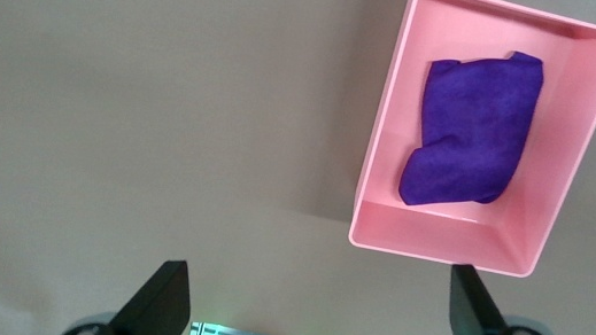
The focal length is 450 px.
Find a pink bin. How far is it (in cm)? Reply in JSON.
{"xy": [451, 23], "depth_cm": 56.2}
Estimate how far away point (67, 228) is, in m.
0.64
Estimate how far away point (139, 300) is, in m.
0.12
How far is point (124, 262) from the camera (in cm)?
66.2
